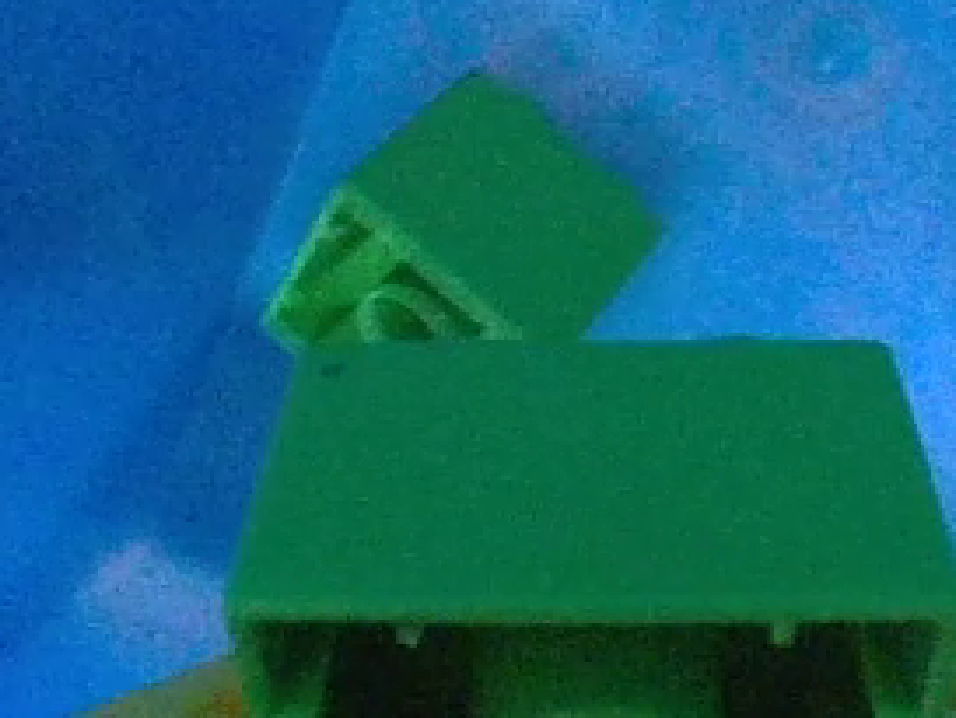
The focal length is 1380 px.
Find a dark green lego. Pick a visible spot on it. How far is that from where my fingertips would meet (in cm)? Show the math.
Where the fingertips would meet: pixel (603, 709), depth ≈ 9.3 cm
Dark green lego: pixel (520, 660), depth ≈ 6.9 cm
Forward = object depth - fingertip depth = 6.9 - 9.3 = -2.4 cm
Right of the fingertips ≈ -0.5 cm
Down from the fingertips ≈ -1.2 cm
Total distance = √(forward² + right² + down²) = √((-2.4)² + (-0.5)² + (-1.2)²) = 2.7 cm
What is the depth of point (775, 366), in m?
0.074
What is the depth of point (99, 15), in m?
0.115
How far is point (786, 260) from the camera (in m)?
0.179
